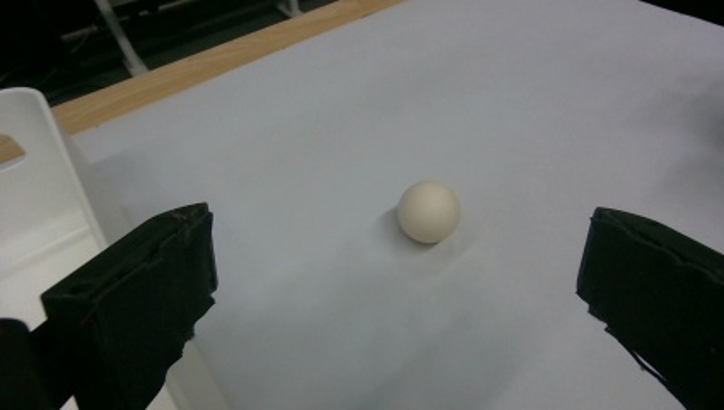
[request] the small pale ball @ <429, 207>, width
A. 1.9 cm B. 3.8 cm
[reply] B
